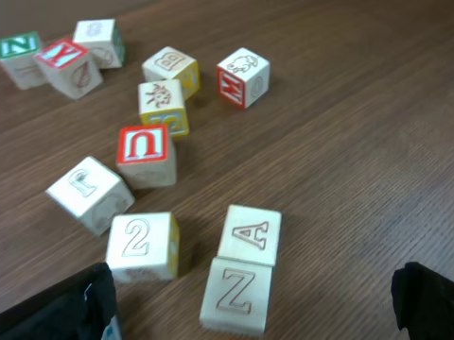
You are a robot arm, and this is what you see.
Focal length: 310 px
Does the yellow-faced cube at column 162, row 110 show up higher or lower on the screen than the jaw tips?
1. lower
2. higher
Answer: 2. higher
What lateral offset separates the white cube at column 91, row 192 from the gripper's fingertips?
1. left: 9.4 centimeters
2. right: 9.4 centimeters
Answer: 1. left: 9.4 centimeters
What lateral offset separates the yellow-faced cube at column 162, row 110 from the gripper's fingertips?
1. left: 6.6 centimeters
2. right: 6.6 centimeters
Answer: 1. left: 6.6 centimeters
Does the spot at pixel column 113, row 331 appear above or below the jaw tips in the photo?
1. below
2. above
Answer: 1. below
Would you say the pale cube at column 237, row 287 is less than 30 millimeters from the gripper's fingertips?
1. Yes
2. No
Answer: 2. No
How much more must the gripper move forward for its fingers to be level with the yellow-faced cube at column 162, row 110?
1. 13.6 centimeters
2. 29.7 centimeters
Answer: 1. 13.6 centimeters
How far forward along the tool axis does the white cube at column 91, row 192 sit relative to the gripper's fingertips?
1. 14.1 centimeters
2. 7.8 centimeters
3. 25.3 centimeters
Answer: 2. 7.8 centimeters
